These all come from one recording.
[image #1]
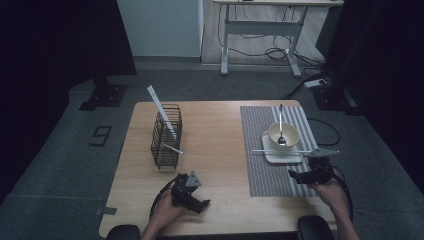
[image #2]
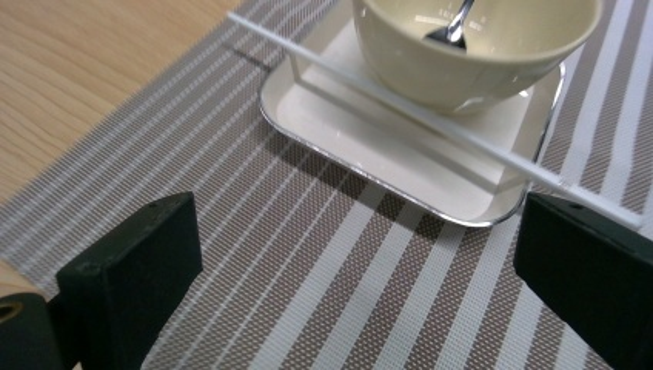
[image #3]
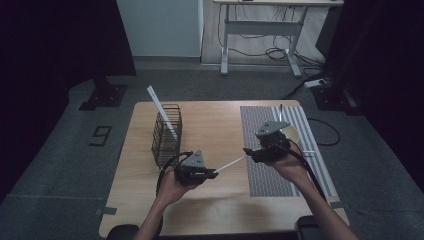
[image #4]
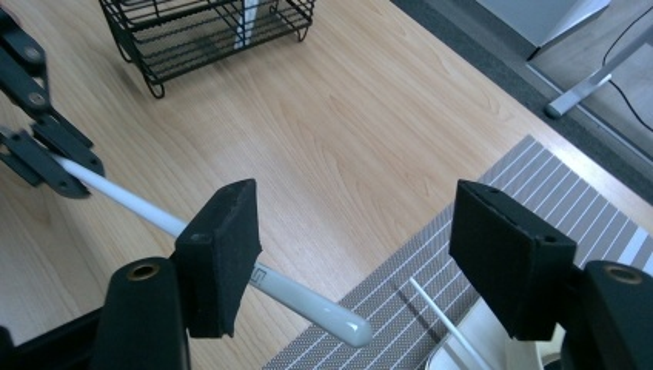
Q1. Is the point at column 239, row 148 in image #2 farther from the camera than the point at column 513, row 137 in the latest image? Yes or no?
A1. no

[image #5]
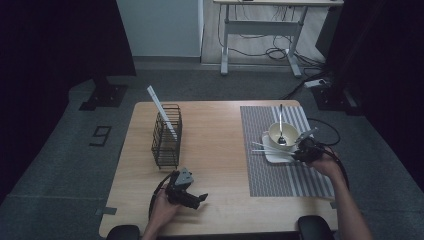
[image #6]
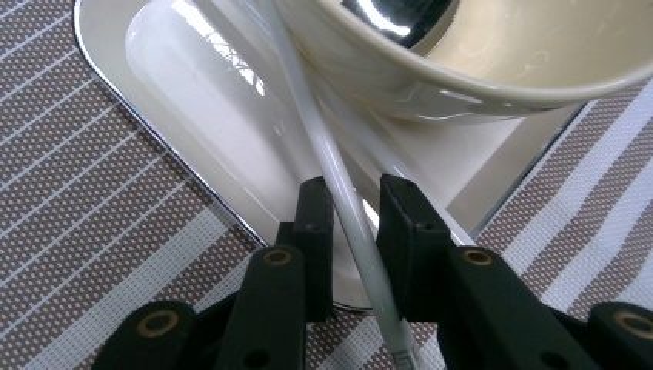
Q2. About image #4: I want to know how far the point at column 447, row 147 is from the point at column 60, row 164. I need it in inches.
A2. 13.5 inches

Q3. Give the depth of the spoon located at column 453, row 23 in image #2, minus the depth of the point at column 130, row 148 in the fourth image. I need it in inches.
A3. -4.5 inches

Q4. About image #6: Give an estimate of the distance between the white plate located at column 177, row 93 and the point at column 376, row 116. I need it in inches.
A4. 2.9 inches

